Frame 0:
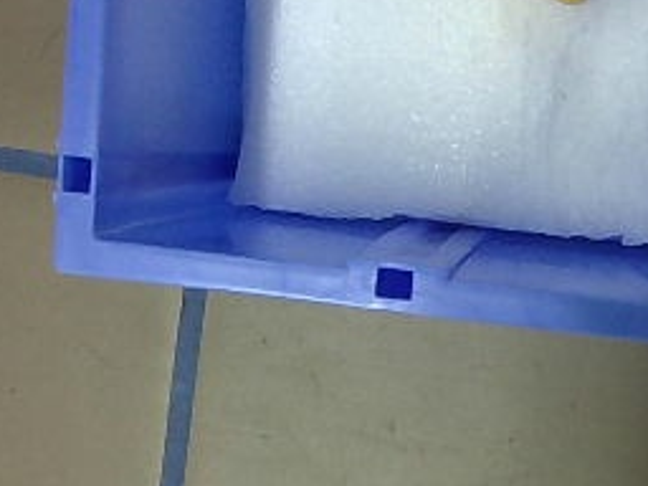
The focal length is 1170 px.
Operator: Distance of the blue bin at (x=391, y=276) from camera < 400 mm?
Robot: Yes
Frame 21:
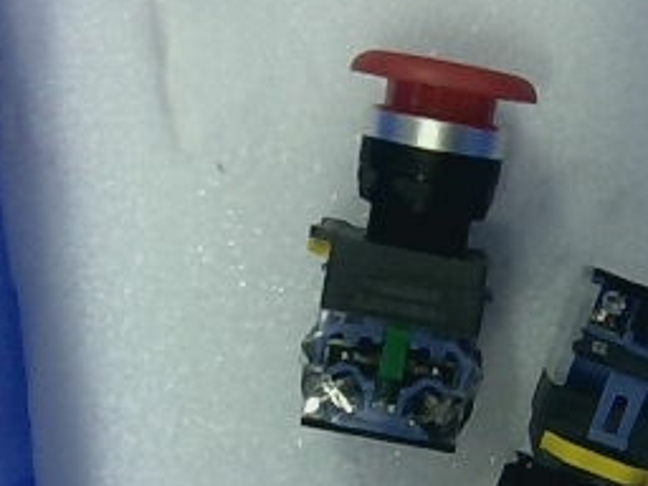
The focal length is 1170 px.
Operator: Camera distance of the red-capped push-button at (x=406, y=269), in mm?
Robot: 237 mm
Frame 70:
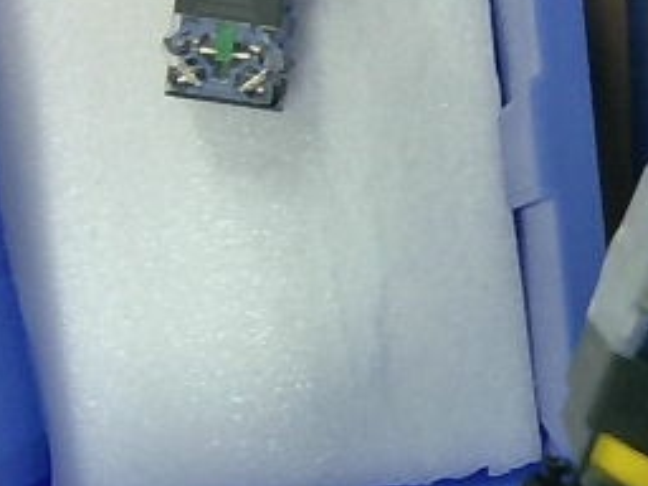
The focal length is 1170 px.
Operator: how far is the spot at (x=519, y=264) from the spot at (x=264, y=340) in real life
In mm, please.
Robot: 90 mm
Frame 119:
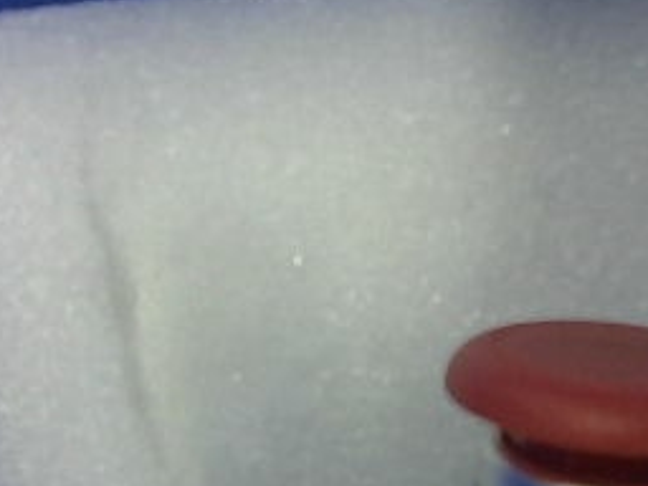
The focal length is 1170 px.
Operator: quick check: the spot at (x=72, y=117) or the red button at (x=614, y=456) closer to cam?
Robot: The red button at (x=614, y=456)
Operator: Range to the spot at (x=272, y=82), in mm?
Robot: 159 mm
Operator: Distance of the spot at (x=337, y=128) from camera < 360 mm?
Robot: Yes
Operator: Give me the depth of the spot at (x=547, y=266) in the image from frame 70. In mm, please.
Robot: 315 mm
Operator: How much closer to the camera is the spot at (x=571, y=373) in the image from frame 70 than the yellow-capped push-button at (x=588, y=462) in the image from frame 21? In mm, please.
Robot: 70 mm
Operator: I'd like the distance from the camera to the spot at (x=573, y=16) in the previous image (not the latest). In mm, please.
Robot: 281 mm
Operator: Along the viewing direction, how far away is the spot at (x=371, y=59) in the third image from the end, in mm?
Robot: 234 mm
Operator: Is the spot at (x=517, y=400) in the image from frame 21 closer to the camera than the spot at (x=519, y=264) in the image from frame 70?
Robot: Yes
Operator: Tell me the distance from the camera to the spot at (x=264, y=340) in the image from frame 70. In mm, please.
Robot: 398 mm
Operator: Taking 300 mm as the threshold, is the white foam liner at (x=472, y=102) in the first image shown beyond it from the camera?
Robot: Yes
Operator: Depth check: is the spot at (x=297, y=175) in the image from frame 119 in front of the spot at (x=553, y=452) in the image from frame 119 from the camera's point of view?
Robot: No
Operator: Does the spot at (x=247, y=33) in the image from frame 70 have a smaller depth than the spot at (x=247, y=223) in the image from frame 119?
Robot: No
